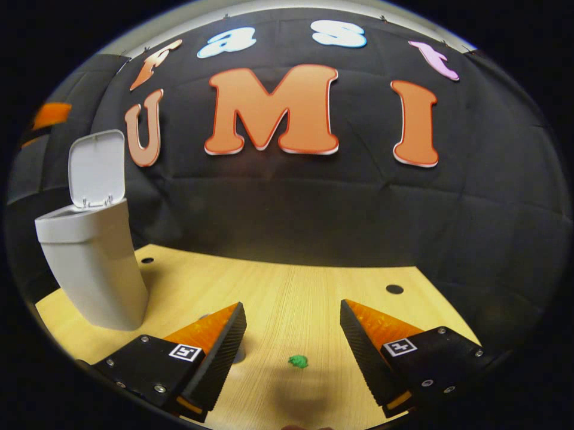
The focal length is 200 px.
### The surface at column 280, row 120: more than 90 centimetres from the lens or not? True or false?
false

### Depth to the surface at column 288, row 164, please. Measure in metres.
Approximately 0.460 metres.

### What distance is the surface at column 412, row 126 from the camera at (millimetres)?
Estimated at 375 millimetres.

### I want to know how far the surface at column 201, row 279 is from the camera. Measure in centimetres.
Maybe 46.1 centimetres.

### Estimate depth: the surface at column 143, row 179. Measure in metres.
0.542 metres or so.

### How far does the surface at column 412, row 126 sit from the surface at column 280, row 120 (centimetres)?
Approximately 35.2 centimetres.

